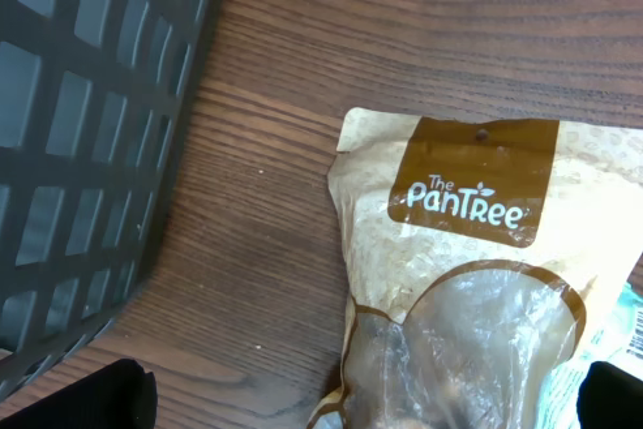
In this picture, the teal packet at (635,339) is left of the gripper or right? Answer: Right
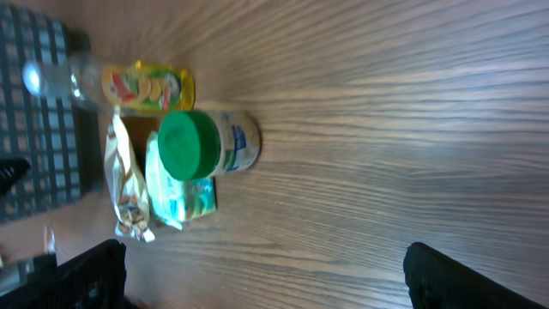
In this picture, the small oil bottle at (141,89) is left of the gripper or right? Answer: Left
